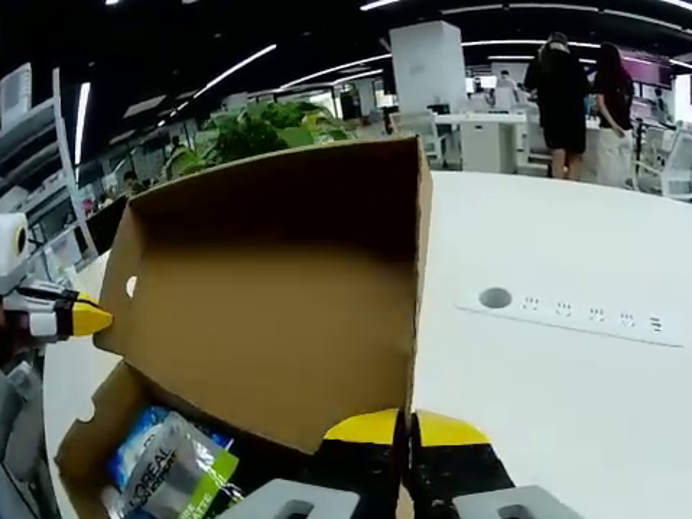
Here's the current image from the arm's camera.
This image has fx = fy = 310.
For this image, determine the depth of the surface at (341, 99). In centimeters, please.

518.6 centimeters from the camera.

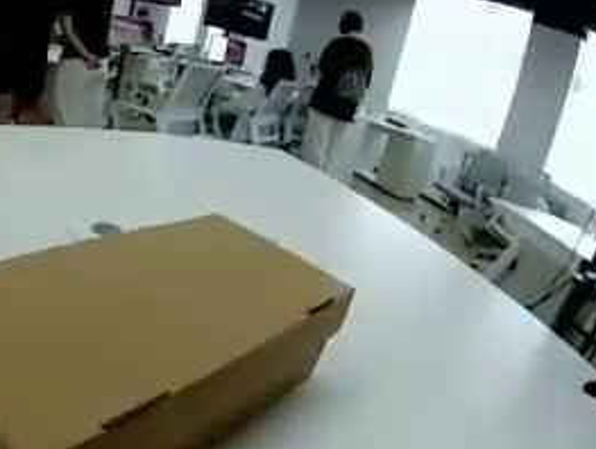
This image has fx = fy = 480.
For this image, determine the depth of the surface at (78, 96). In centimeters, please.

261.2 centimeters from the camera.

